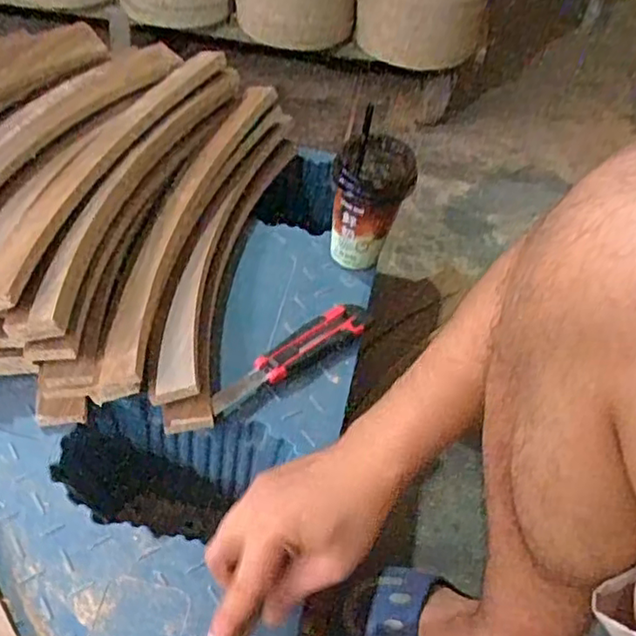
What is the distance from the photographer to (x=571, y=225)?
0.284 metres

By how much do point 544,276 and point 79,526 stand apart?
405mm

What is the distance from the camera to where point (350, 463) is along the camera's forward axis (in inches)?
17.15

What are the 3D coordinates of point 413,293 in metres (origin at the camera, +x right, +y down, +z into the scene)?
(0.122, -0.020, 0.896)

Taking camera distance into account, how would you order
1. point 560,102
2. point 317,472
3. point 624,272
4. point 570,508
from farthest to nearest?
point 560,102 → point 317,472 → point 570,508 → point 624,272

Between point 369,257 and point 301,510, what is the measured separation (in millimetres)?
382

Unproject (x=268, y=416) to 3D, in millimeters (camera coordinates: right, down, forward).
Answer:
(-48, 97, 596)

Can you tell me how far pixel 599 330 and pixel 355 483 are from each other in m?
0.204

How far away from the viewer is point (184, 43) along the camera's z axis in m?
1.132

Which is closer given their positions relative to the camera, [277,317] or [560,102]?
[277,317]

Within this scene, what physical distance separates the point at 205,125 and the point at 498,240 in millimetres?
472

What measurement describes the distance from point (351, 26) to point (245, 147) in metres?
0.387

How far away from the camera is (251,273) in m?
0.724

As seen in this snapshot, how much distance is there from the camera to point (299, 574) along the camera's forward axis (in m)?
0.411

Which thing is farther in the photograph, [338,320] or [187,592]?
[338,320]

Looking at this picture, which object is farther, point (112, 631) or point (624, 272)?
point (112, 631)

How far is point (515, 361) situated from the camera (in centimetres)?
32.2

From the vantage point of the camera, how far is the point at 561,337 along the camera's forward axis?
28.7 cm

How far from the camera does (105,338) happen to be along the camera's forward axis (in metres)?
0.576

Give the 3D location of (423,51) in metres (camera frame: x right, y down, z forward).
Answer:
(0.145, -0.364, 1.080)

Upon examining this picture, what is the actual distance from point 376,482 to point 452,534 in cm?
32.0

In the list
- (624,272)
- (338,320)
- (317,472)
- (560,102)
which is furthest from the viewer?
(560,102)

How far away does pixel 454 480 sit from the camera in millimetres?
723
